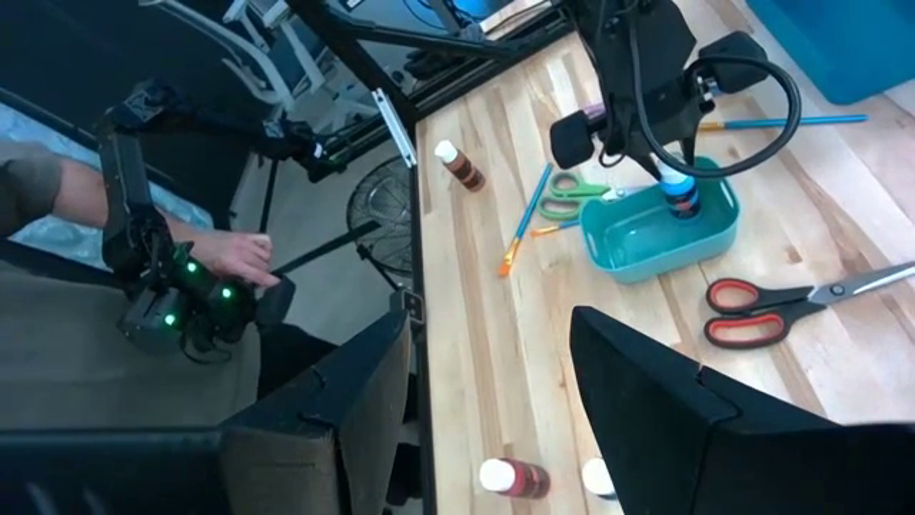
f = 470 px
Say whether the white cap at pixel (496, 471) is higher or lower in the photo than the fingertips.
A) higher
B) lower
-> B) lower
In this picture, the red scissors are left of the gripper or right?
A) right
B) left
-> A) right
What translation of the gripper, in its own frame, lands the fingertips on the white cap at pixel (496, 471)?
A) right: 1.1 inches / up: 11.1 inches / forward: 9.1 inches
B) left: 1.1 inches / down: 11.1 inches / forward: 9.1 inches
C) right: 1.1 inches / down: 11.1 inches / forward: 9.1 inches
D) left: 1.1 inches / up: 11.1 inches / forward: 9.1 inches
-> C) right: 1.1 inches / down: 11.1 inches / forward: 9.1 inches
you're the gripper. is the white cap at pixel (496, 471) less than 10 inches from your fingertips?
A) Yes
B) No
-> B) No
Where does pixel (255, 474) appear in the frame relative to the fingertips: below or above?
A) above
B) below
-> B) below
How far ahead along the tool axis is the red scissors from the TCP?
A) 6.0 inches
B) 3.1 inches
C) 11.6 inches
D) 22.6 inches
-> C) 11.6 inches
